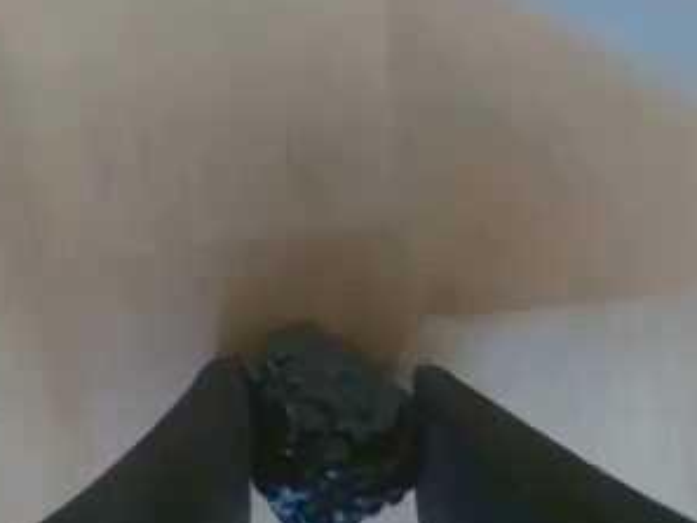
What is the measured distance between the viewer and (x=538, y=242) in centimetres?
11.3

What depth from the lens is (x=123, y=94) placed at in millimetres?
102

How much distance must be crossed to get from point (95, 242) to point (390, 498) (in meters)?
0.055

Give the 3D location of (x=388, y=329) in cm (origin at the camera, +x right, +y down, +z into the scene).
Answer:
(0.6, 1.0, 11.4)

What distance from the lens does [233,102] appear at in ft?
0.338

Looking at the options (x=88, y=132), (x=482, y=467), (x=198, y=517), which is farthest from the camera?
(x=88, y=132)

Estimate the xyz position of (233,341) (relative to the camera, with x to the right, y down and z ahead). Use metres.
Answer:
(-0.017, 0.012, 0.113)

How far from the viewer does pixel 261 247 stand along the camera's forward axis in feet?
0.358

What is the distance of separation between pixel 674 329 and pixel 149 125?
8.3 cm

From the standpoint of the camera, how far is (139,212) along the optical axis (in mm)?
107

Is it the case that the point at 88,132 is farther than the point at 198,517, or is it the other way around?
the point at 88,132

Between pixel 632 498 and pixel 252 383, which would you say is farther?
pixel 252 383

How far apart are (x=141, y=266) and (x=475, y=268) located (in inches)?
1.91

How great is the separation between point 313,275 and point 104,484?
50 millimetres

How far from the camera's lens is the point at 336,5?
100 millimetres

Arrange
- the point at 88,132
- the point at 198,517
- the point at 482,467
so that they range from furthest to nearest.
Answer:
the point at 88,132 > the point at 482,467 > the point at 198,517

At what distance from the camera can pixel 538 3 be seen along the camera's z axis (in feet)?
0.333

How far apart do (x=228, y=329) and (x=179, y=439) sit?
37mm

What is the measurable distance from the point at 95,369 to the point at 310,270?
0.037 metres

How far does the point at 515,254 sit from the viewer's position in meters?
0.113

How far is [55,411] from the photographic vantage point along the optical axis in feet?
0.378

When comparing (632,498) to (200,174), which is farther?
(200,174)

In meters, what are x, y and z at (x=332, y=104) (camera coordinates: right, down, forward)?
(-0.002, -0.021, 0.104)
